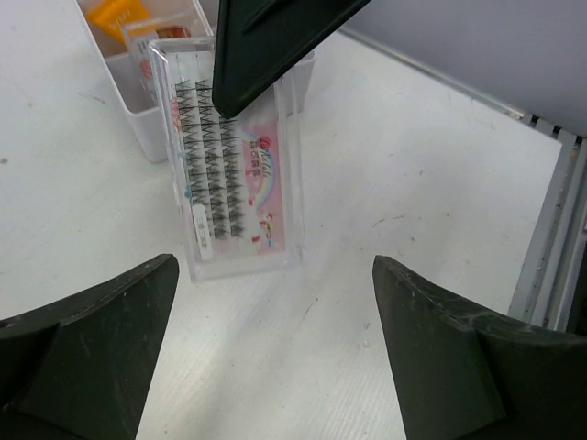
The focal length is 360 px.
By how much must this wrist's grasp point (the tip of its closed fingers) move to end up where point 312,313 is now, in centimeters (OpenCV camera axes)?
(2.8, 6.1, 16.2)

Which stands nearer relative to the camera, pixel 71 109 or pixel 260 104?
pixel 260 104

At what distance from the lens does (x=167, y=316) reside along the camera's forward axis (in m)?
0.142

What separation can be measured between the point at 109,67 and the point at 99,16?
0.048m

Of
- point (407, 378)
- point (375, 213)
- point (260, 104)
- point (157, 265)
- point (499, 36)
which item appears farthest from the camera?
point (499, 36)

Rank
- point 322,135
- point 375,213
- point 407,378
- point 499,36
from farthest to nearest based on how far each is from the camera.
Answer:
point 499,36 > point 322,135 > point 375,213 > point 407,378

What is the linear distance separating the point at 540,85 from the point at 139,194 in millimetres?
503

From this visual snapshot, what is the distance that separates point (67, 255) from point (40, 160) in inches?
4.36

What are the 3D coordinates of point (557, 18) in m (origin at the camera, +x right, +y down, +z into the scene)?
(0.306, -0.231, 0.404)

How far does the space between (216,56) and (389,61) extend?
0.388m

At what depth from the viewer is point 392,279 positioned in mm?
124

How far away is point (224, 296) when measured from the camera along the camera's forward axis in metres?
0.310

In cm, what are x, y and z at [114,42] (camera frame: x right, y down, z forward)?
(-15.5, -16.2, 32.0)

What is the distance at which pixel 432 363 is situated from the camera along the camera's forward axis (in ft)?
0.296

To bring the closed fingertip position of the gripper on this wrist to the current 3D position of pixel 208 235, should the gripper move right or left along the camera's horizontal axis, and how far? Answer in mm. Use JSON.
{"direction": "left", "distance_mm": 36}

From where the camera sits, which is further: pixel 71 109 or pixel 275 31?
pixel 71 109

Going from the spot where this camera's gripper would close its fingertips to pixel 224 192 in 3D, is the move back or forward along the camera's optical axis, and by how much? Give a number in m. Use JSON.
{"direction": "forward", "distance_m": 0.035}

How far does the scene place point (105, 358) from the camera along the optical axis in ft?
0.307

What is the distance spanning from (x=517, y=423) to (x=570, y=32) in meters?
0.513

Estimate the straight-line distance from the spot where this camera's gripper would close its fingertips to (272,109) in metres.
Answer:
0.075

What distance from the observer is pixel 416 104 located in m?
0.438

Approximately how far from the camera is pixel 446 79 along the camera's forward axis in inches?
18.68

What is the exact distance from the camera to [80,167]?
0.354 meters

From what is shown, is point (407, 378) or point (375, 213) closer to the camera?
point (407, 378)

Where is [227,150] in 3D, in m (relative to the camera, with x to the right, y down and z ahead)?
(-0.029, -0.036, 0.177)

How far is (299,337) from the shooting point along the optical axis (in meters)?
0.301

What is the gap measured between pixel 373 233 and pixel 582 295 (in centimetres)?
20.9
